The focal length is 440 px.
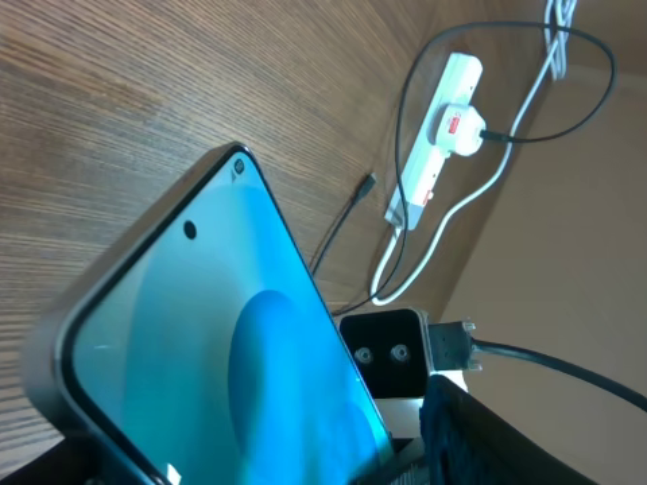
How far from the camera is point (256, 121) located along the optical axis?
30.9 centimetres

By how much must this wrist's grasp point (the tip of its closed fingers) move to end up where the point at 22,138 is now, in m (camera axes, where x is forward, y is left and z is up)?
(0.102, 0.136, 0.083)

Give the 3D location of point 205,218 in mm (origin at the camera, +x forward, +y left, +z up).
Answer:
(79, 22, 4)

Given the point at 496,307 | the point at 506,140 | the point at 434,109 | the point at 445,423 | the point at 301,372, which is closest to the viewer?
the point at 445,423

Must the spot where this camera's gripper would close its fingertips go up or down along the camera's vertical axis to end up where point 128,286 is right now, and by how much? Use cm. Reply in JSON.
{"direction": "up", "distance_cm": 2.7}

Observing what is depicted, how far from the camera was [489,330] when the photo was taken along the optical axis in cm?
84.5

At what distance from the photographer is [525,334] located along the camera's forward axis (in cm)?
81.3

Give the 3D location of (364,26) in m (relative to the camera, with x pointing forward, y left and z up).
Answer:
(0.361, -0.033, 0.178)

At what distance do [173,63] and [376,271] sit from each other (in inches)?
14.72

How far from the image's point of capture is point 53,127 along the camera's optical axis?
206 millimetres

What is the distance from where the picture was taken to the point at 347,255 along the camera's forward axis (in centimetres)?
49.0

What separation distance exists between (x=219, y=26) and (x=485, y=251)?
2.378 ft

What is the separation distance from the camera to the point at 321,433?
115 mm

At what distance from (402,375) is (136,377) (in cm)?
16.1

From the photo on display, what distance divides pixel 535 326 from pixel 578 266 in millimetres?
129

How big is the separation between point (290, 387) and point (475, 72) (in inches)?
19.05

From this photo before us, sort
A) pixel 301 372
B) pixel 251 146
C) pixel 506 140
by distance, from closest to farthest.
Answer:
pixel 301 372 → pixel 251 146 → pixel 506 140

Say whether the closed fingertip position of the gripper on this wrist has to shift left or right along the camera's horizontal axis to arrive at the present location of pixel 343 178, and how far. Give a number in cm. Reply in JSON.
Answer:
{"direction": "right", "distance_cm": 2.4}

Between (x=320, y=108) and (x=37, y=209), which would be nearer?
(x=37, y=209)

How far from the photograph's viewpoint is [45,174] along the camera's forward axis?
211 mm

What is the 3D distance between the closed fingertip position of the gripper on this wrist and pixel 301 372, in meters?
0.015

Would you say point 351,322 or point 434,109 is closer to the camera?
point 351,322

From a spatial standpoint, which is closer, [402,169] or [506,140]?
[402,169]

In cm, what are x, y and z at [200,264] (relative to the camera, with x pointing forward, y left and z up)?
(7.7, 2.2, -0.4)

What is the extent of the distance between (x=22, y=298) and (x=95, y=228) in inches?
2.08

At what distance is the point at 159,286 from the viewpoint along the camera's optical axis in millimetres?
69

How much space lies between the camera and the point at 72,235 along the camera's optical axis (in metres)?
0.235
